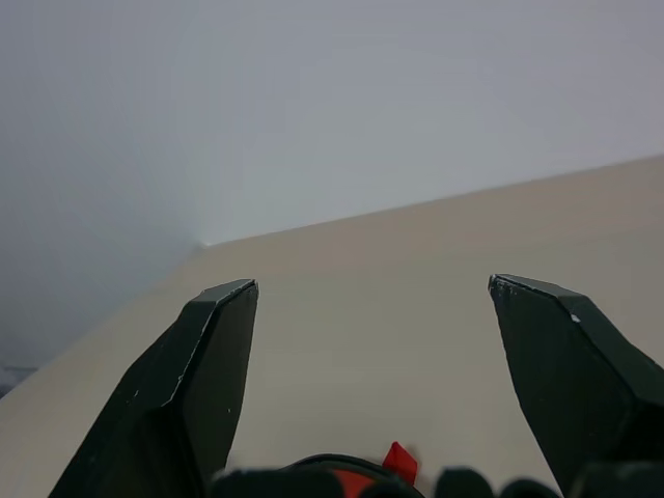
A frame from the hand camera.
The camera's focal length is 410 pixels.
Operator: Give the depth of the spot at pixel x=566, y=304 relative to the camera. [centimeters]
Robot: 7.3 cm.
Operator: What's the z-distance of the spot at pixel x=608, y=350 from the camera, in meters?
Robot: 0.064 m.
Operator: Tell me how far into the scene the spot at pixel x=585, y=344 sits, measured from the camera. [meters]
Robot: Estimated at 0.067 m.
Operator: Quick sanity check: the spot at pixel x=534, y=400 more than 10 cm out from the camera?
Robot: No.
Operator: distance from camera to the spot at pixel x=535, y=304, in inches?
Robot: Close to 3.2 in.
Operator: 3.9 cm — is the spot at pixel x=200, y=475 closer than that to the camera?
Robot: No.
